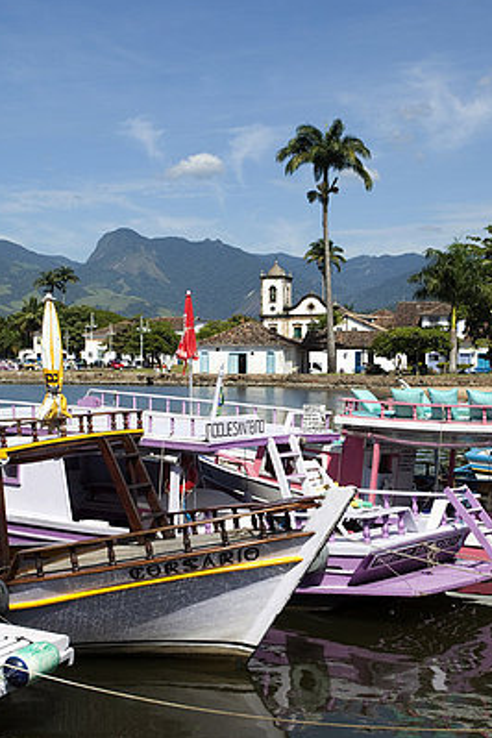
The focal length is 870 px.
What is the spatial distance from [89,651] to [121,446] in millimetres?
4403

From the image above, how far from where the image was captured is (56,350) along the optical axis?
1431 centimetres

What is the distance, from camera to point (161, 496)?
667 inches

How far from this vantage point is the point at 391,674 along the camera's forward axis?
13.1 meters

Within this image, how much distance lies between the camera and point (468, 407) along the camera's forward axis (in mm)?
18370

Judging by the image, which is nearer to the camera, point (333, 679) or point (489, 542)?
point (333, 679)

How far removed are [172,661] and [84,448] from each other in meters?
3.59

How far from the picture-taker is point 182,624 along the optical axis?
12.6m

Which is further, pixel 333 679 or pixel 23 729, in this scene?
pixel 333 679

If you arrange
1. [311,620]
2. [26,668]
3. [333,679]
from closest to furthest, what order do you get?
[26,668] < [333,679] < [311,620]

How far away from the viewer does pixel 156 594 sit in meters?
12.4

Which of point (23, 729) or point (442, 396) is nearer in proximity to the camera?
point (23, 729)

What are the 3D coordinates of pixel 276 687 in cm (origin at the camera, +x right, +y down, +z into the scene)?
(44, 459, 1254)

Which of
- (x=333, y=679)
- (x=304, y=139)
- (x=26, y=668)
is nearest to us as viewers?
(x=26, y=668)

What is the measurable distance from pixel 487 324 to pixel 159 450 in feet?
211

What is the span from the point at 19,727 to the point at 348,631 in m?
6.31

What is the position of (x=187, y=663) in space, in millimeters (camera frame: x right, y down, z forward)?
(-870, 4385, 12902)

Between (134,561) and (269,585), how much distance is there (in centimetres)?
198

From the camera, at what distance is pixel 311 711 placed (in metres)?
11.7

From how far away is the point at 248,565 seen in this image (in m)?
12.4

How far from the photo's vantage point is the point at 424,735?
10935 millimetres

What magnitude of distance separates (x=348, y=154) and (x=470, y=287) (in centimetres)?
1516

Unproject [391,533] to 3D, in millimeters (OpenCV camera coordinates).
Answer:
(2646, 3012, 15953)
